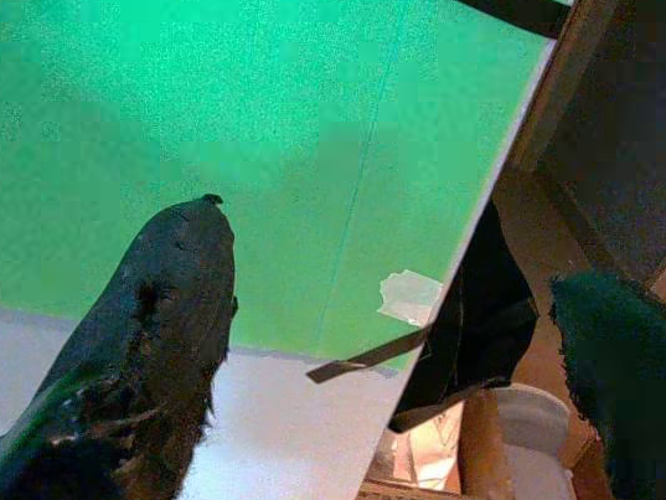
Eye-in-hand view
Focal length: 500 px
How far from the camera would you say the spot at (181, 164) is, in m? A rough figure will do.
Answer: 0.30 m
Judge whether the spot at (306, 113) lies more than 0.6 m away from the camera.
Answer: no
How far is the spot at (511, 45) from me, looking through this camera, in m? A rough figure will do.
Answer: 0.25 m
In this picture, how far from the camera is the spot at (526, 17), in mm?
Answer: 244 mm
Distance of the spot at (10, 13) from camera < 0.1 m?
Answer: no
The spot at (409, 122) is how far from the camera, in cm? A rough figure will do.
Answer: 28 cm
